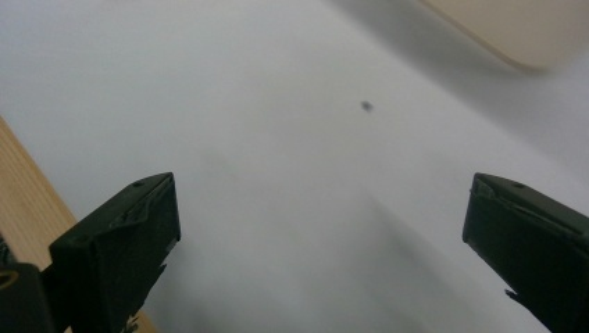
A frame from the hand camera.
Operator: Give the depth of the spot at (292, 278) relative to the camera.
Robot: 0.119 m.
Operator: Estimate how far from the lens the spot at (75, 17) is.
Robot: 0.169 m.
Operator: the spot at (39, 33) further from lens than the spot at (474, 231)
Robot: Yes.
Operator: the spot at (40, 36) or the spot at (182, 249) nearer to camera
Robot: The spot at (182, 249).
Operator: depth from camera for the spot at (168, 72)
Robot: 0.155 m.
